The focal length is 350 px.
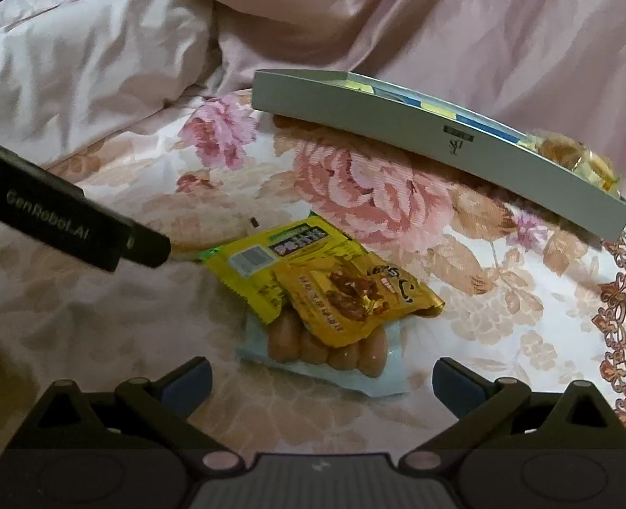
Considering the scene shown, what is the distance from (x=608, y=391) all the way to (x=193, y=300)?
29.4 centimetres

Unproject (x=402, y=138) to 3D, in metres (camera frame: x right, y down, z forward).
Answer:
(0.068, -0.091, 0.251)

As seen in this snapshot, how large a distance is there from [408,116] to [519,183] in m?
0.100

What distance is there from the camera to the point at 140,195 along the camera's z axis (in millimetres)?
265

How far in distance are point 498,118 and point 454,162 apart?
346mm

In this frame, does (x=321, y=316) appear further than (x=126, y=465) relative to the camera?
Yes

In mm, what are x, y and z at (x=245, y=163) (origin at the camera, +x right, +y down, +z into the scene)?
(-65, -88, 321)

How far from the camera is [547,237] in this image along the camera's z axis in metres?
0.237

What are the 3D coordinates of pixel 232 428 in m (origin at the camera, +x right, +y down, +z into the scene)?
(-0.035, 0.075, 0.133)

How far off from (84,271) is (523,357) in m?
0.287

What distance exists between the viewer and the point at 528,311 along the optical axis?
22.3 centimetres

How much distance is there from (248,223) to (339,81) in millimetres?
324

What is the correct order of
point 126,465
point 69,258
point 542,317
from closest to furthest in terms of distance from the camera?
1. point 126,465
2. point 69,258
3. point 542,317

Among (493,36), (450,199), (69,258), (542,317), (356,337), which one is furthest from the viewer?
(493,36)

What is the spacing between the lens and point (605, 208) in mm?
198

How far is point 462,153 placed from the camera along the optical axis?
236mm

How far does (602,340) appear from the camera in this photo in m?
0.205

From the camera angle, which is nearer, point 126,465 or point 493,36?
point 126,465

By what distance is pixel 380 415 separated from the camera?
150 millimetres

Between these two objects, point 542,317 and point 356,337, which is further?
point 542,317

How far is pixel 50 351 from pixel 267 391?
0.376 feet

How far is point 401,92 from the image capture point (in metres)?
0.456

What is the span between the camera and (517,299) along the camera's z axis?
23.1 centimetres
